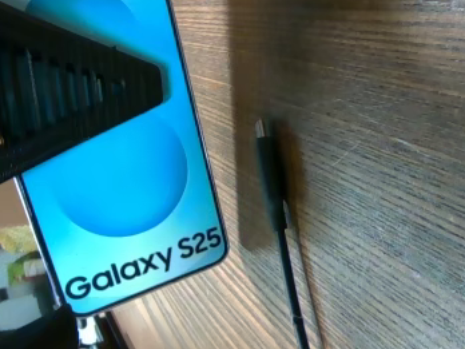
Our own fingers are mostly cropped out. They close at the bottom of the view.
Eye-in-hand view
how far left-right is the phone relative to the hand
left 2.3 inches

how far forward along the tool axis is the phone relative to the finger tips
2.5 inches

